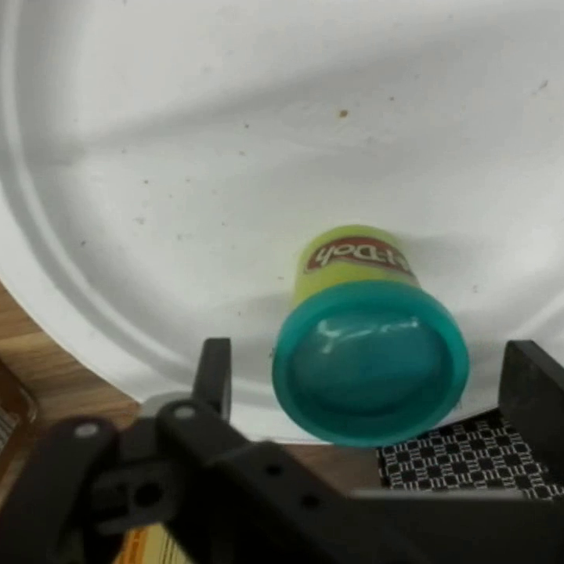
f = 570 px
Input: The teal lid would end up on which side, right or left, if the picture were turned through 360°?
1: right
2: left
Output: 1
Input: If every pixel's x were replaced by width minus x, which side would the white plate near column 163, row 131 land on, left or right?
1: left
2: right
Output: 2
